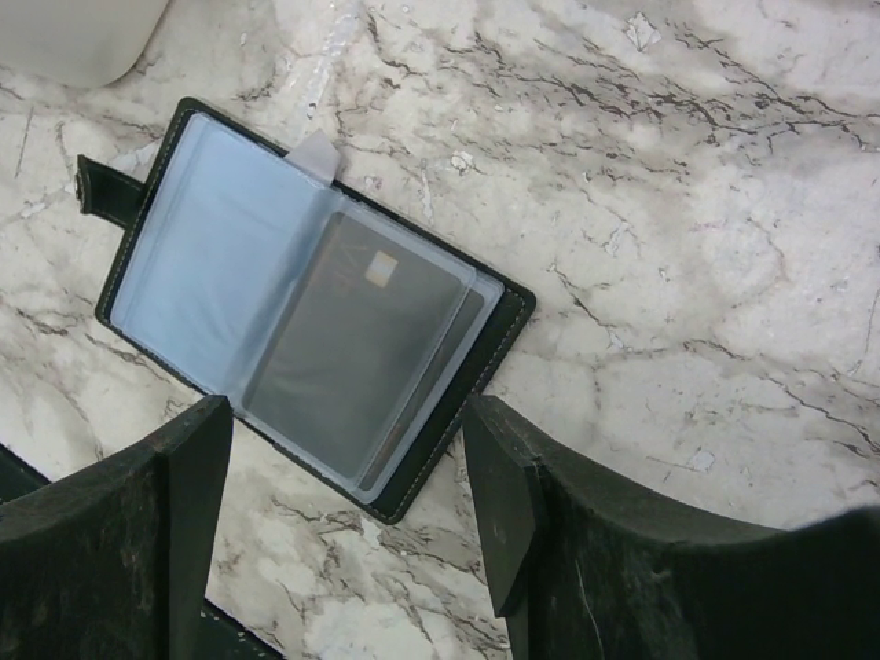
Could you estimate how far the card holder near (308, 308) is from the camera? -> About 0.222 meters
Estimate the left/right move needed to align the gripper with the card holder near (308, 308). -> Left by 0.017 meters
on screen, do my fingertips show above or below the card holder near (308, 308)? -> Below
